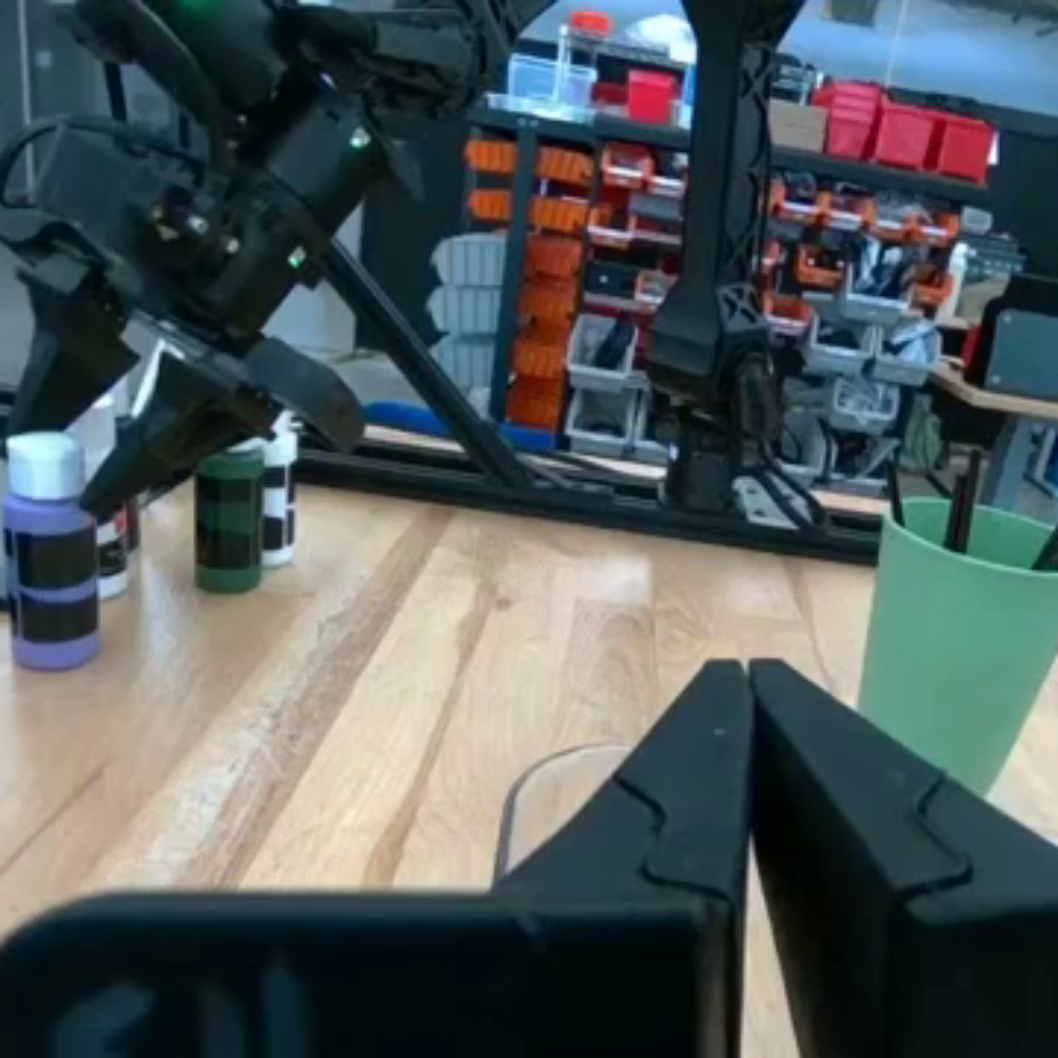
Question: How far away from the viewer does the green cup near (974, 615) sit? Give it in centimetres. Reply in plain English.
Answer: The depth of the green cup near (974, 615) is 36.2 cm.

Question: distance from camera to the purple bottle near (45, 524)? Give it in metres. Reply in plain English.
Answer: From where the picture was taken, the purple bottle near (45, 524) is about 0.381 m away.

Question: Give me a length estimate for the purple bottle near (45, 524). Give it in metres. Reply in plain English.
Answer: Taking its longest dimension, the purple bottle near (45, 524) measures about 0.101 m.

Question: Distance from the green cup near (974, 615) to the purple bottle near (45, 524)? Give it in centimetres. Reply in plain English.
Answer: The direct distance between the purple bottle near (45, 524) and the green cup near (974, 615) works out to 36.8 cm.

